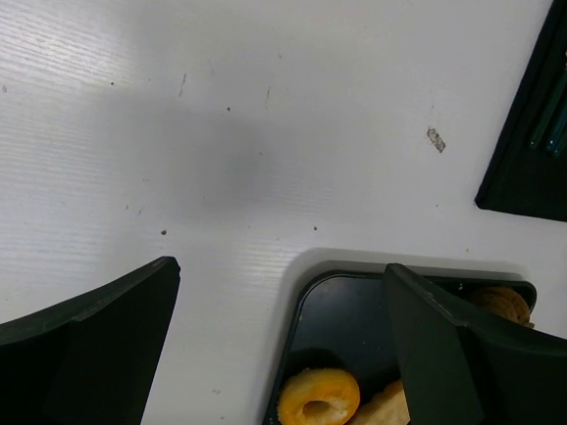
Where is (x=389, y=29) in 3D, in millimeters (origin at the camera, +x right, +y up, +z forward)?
(87, 150, 317)

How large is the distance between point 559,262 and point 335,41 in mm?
439

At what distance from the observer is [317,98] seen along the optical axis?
0.32 m

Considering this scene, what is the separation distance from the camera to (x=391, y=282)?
13.9 centimetres

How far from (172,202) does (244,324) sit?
14.5 cm

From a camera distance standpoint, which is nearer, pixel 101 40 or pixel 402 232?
pixel 101 40

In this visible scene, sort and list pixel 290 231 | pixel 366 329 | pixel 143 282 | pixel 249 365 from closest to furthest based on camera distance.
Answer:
pixel 143 282 → pixel 290 231 → pixel 249 365 → pixel 366 329

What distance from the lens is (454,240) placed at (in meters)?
0.43

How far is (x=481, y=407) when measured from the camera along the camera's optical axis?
7.0 cm

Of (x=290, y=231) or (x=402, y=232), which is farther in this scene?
(x=402, y=232)

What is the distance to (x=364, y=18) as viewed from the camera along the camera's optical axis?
0.31 m

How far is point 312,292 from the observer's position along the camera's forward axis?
38.4 centimetres

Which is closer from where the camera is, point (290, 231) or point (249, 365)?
point (290, 231)

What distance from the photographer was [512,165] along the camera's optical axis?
0.40 metres

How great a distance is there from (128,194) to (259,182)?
0.10 m

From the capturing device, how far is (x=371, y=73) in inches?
12.78

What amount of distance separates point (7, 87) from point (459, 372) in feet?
0.97

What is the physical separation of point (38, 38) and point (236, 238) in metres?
0.20

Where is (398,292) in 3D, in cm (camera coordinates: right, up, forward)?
(3.9, -2.7, 12.9)

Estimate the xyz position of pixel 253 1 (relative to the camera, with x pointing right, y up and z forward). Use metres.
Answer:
(-0.021, 0.150, 0.277)

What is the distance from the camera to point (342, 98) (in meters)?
0.32

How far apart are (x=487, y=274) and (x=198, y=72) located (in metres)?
0.41

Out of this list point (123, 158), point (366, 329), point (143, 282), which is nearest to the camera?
point (143, 282)
